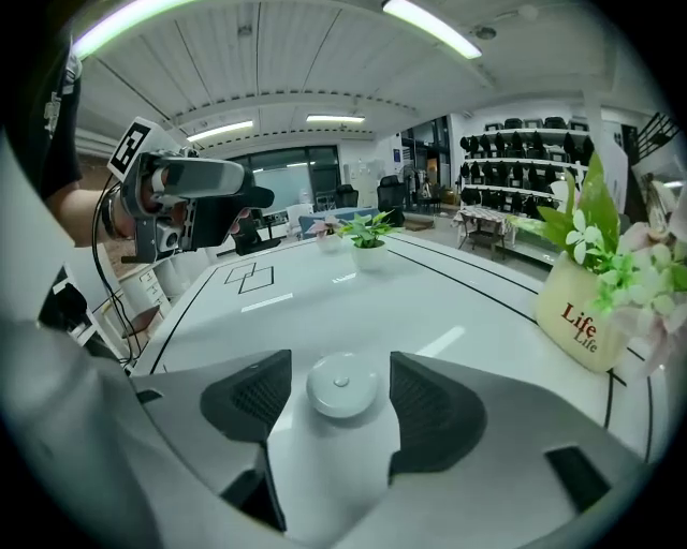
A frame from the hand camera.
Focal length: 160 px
pixel (261,247) vs pixel (451,189), which is further away Pixel (451,189) is further.
Tell me the distance from the viewpoint to pixel (386,370). About 0.12 meters from the camera.
Estimate, in the real 3D scene, the distance from pixel (397,220) to pixel (451,189). 6.00 meters or so.
What's the camera depth reading for pixel (361,127)? I'd estimate 3.53 meters.
I want the one farther from the camera, pixel (397,220) or pixel (325,411). That would be pixel (397,220).
what depth is pixel (478,192) at The camera is 1.95 meters from pixel (478,192).
